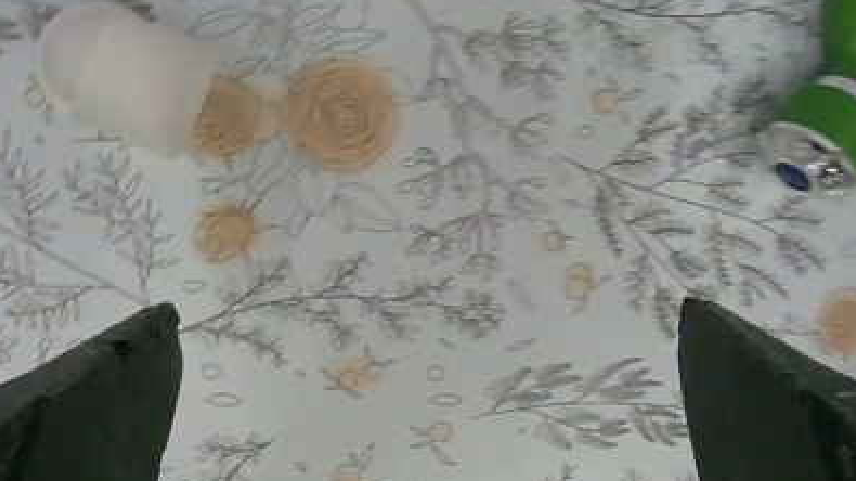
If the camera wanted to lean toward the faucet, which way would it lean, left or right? right
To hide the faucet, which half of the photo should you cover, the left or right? right
